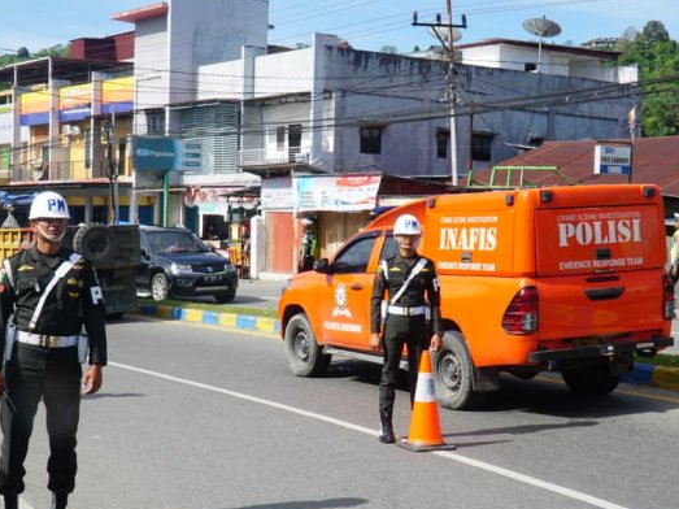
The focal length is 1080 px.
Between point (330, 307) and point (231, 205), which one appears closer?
point (330, 307)

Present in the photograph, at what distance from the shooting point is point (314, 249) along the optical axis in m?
35.3

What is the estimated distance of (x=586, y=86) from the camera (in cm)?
5256

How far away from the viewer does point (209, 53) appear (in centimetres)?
5188

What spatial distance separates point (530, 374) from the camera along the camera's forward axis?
1082 cm

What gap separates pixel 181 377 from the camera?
41.9 ft

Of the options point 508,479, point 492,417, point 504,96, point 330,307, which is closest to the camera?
point 508,479

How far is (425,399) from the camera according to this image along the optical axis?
8537 millimetres

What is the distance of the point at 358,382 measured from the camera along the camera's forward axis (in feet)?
40.7

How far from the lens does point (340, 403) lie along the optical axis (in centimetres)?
1085

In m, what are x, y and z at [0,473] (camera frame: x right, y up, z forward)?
(-1.92, -1.24, 6.01)

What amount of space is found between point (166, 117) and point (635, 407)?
41.5 metres

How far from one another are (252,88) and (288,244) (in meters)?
10.4

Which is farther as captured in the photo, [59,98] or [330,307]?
[59,98]

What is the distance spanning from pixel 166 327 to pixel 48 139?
141ft

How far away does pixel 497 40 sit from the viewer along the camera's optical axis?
5784 cm

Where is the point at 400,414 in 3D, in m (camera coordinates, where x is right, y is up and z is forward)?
(0.57, -1.51, 10.19)

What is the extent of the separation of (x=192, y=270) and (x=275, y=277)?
15.0 meters

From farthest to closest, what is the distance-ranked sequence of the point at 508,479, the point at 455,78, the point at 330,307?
the point at 455,78
the point at 330,307
the point at 508,479

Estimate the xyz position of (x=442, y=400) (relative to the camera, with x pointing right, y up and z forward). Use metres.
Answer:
(0.99, -1.42, 10.52)

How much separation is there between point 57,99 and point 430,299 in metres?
53.3

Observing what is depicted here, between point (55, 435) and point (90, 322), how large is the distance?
0.68 m

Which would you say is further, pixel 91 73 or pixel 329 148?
pixel 91 73
